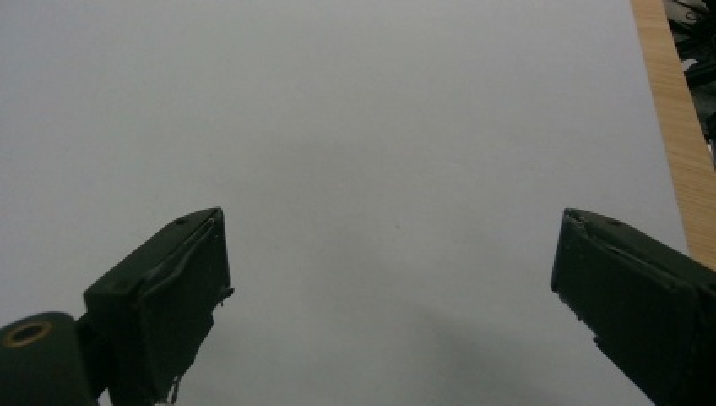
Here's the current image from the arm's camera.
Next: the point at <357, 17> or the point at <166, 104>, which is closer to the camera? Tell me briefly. Pretty sure it's the point at <166, 104>.
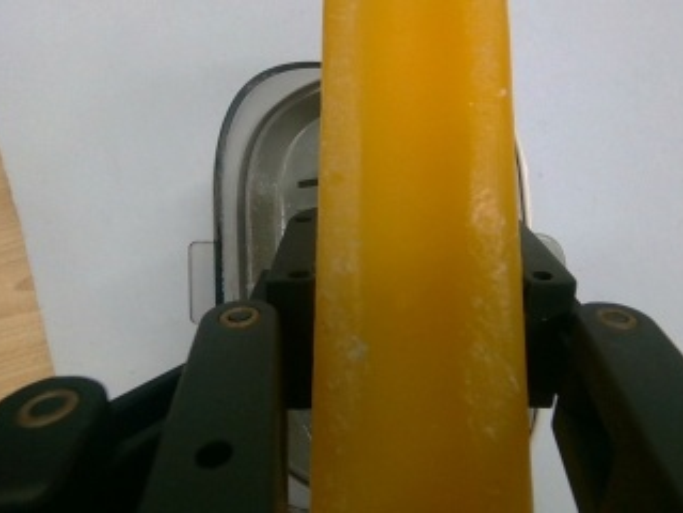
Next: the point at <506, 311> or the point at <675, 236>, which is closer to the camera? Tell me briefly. Pretty sure it's the point at <506, 311>.
